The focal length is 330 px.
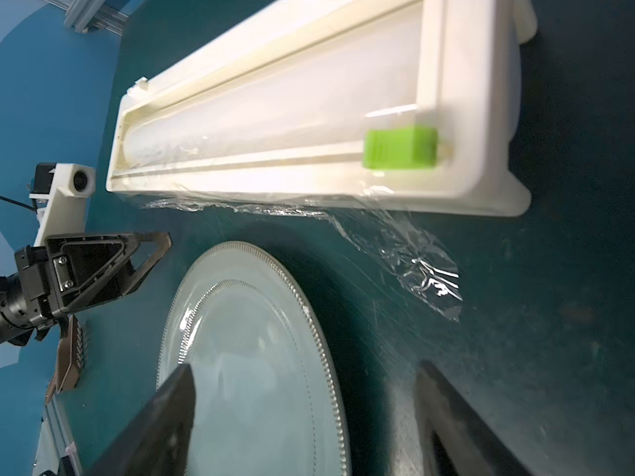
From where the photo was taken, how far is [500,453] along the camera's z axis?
6.9cm

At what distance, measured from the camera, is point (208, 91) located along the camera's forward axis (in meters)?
0.224

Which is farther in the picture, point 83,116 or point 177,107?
point 83,116

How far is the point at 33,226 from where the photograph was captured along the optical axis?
24.52 inches

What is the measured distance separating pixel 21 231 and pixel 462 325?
31.22 inches

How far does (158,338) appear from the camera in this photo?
371 mm

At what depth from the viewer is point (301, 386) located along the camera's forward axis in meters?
0.214

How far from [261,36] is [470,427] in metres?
0.174

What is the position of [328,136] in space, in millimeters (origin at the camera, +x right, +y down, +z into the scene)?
(4, -43, 145)

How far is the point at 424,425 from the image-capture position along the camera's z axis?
0.092 m

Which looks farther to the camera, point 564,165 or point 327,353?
point 327,353

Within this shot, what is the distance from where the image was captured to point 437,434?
0.265 feet

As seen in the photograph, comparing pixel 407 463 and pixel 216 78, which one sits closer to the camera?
pixel 407 463

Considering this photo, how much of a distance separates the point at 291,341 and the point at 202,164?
12.5 centimetres

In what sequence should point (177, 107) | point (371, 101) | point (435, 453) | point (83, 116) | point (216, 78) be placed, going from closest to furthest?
point (435, 453) → point (371, 101) → point (216, 78) → point (177, 107) → point (83, 116)

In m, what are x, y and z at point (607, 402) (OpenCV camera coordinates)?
(0.102, 0.054, 0.130)

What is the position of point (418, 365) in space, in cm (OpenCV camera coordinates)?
(4.9, 5.8, 17.5)

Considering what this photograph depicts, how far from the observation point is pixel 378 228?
196 millimetres

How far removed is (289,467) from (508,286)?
16.7 cm

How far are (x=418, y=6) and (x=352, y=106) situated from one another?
0.135 feet

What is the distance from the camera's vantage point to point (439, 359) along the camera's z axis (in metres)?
0.169

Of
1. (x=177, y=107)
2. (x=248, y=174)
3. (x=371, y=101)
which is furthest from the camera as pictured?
(x=177, y=107)

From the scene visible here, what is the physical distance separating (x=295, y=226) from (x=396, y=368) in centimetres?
10.9
